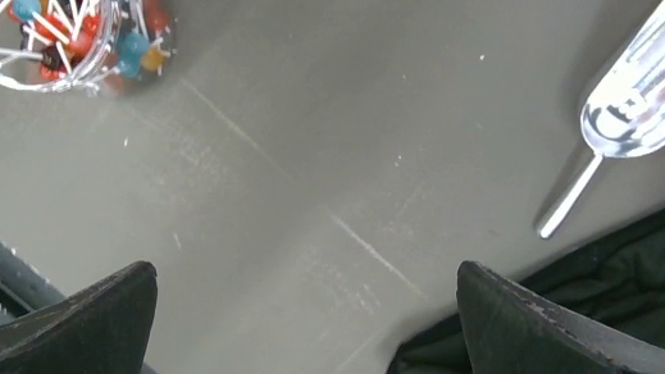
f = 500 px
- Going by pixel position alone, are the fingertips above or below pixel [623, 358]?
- The fingertips appear above pixel [623, 358] in the image.
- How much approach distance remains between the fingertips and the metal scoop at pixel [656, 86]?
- 153 mm forward.
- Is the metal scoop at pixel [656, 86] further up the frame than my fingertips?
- Yes.
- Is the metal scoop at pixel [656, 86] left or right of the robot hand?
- That's right.
